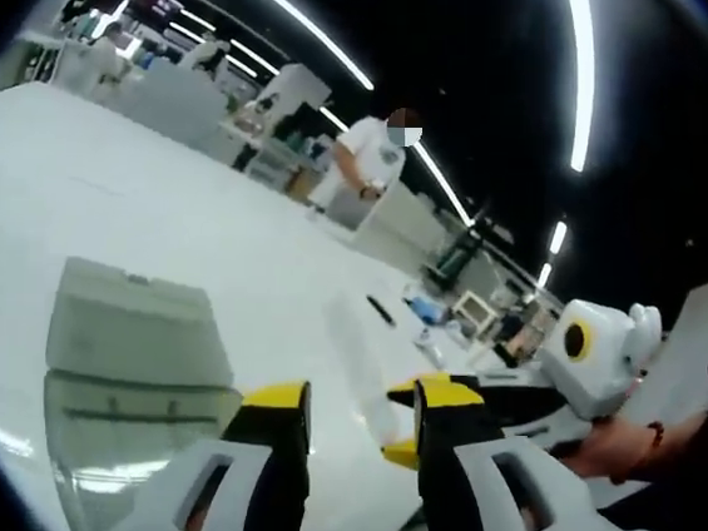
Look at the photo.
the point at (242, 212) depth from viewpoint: 67 cm
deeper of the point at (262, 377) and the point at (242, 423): the point at (262, 377)
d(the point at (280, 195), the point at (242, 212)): 52 cm
